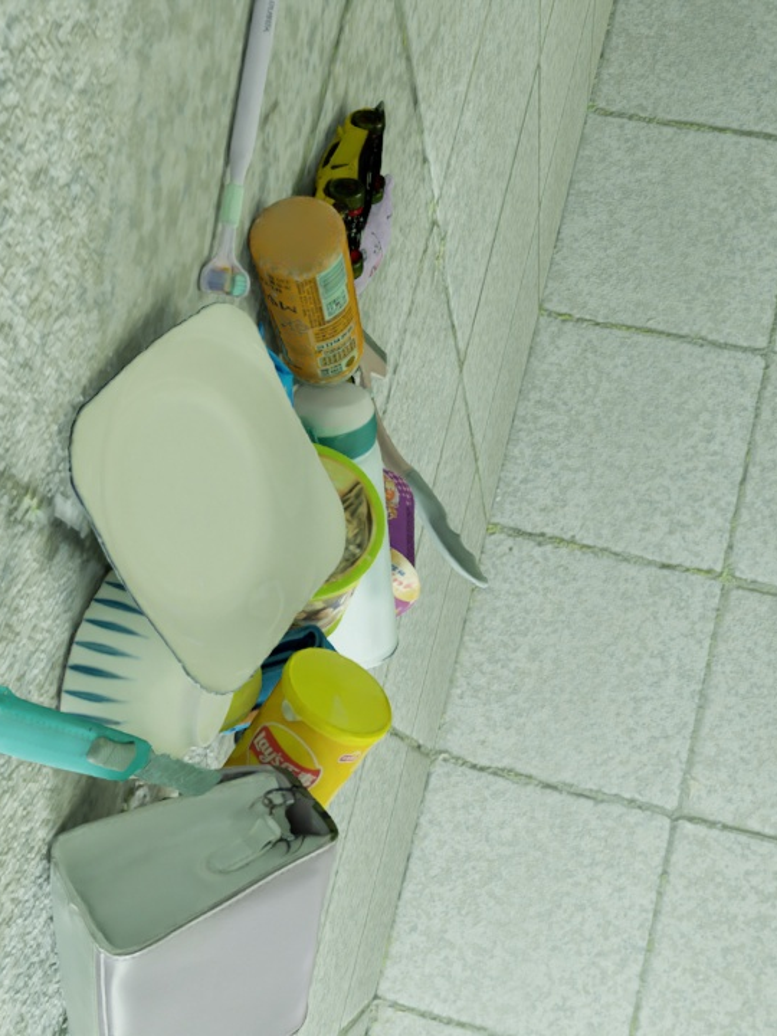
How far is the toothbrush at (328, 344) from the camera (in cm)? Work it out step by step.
Edges: (351, 294), (298, 379)
True size parallel to the image plane ≈ 7.4 cm
Size in pixels = √((351 - 298)² + (379 - 294)²) = 100 px
Focal length ≈ 1320 px
Distance = focal length · true size / size in pixels = 1320 · 7.4 / 100 = 97.7 cm
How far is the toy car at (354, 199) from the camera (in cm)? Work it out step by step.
Edges: (358, 109), (358, 277)
True size parallel to the image plane ≈ 11.6 cm
Size in pixels = 277 - 109 = 168 px
Distance = focal length · true size / size in pixels = 1320 · 11.6 / 168 = 91.1 cm
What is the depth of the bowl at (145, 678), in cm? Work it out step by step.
Edges: (71, 638), (230, 705)
True size parallel to the image plane ≈ 9.1 cm
Size in pixels = √((230 - 71)² + (705 - 638)²) = 173 px
Distance = focal length · true size / size in pixels = 1320 · 9.1 / 173 = 69.4 cm
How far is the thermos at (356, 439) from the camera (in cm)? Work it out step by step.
Edges: (331, 382), (378, 667)
True size parallel to the image plane ≈ 21.0 cm
Size in pixels = √((378 - 331)² + (667 - 382)²) = 289 px
Distance = focal length · true size / size in pixels = 1320 · 21.0 / 289 = 95.9 cm
